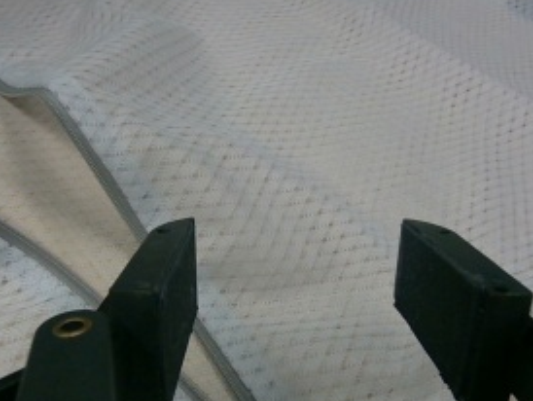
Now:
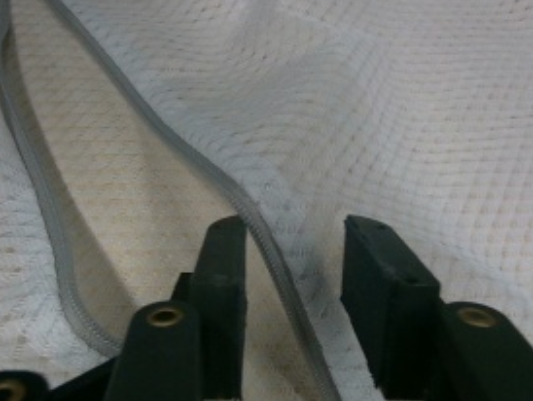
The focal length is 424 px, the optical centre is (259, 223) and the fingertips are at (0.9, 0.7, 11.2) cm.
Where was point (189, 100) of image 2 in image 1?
[31, 70]
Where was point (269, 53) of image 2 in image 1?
[95, 36]
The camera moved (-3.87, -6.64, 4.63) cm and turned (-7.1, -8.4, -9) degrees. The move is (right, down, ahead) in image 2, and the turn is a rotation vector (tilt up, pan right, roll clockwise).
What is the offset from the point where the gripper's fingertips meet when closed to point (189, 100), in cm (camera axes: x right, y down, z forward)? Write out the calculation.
Same point in image 1: (31, 70)
Lens distortion: small
Without the rotation = (31, 70) rotated by (7.1, 8.4, 9) degrees = (125, -10)
Parallax in y = -10 − 100 = -110 px
Pixels from centre = -10 − 223 = -233 px
Depth = (focal length × move down − pixels from centre × move ahead) ÷ parallax = (424 × (-6.64) − (-233) × 4.63) ÷ (-110) = (-2815.36 − (-1078.79)) ÷ (-110) = -1736.57 ÷ (-110) = 15.8 cm
Right of the camera = (x − centre x) × depth ÷ focal length = (189 − 259) × 15.8 ÷ 424 = -2.6 cm
Down from the camera = (y − centre y) × depth ÷ focal length = (100 − 223) × 15.8 ÷ 424 = -4.6 cm
From the fingertips = (right, down, depth) − fingertips = (-2.6, -4.6, 15.8) − (0.9, 0.7, 11.2) = (-3.5, -5.3, 4.6) cm
Between the fingers? no
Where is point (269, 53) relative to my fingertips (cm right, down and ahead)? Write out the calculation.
Same point in image 1: (95, 36)
Lens distortion: small
Without the rotation = (95, 36) rotated by (7.1, 8.4, 9) degrees = (190, -41)
Parallax in y = -41 − 53 = -94 px
Pixels from centre = -41 − 223 = -264 px
Depth = (focal length × move down − pixels from centre × move ahead) ÷ parallax = (424 × (-6.64) − (-264) × 4.63) ÷ (-94) = (-2815.36 − (-1222.32)) ÷ (-94) = -1593.04 ÷ (-94) = 16.9 cm
Right of the camera = (x − centre x) × depth ÷ focal length = (269 − 259) × 16.9 ÷ 424 = 0.4 cm
Down from the camera = (y − centre y) × depth ÷ focal length = (53 − 223) × 16.9 ÷ 424 = -6.8 cm
From the fingertips = (right, down, depth) − fingertips = (0.4, -6.8, 16.9) − (0.9, 0.7, 11.2) = (-0.5, -7.5, 5.7) cm
Between the fingers? no
